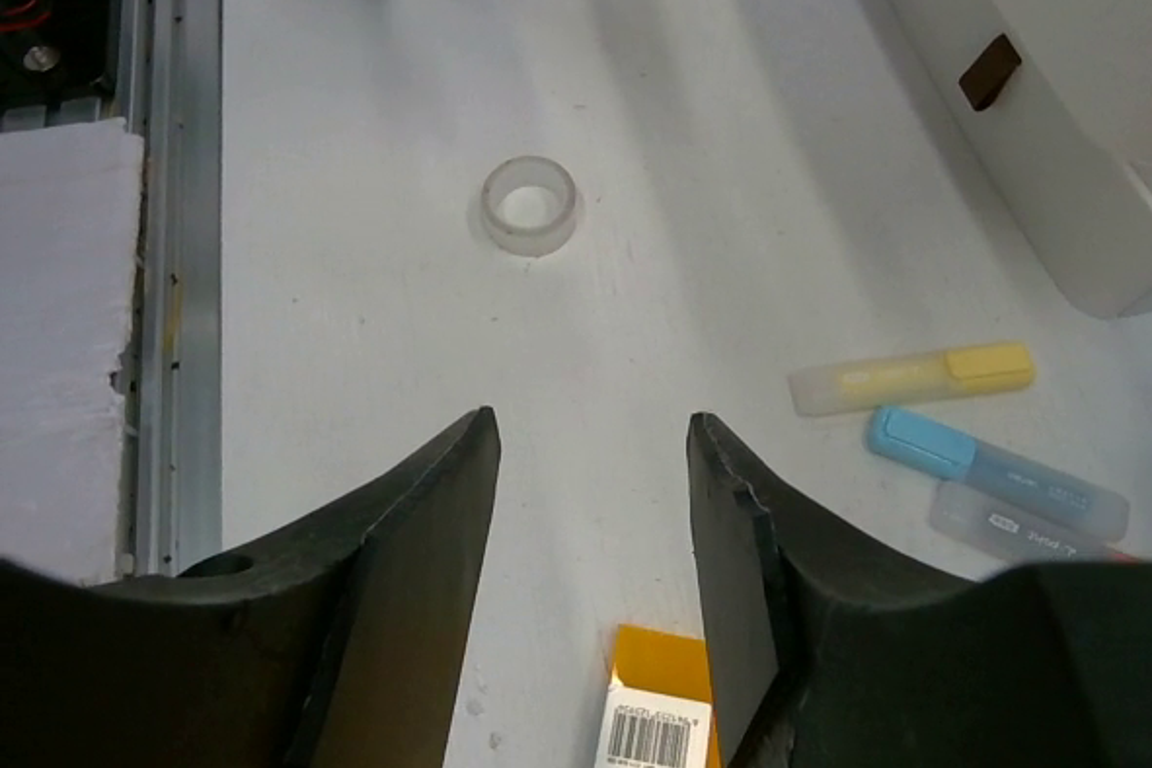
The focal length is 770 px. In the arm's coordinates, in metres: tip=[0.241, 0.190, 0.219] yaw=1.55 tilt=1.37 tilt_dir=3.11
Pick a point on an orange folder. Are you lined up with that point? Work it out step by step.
Orange folder: pixel (653, 653)
Spot straight below the gripper: (583, 600)
Offset right in the image ~ 0.029 m
Offset up in the image ~ -0.021 m
Image right, in the arm's axes = (cos(yaw), sin(yaw)) = (cos(1.55), sin(1.55)) = (0.021, 1.000)
Image up, in the arm's axes = (-sin(yaw), cos(yaw)) = (-1.000, 0.021)
Move = offset right * image right + offset up * image up = 0.029 * (0.021, 1.000) + (-0.021) * (-1.000, 0.021) = (0.022, 0.029) m
Target = tip + move = (0.241, 0.190) + (0.022, 0.029) = (0.263, 0.219) m
Length of the move = sqrt(0.022**2 + 0.029**2) = 0.036 m
Lined up (within 0.02 m)? 0.036 >= 0.02, so no
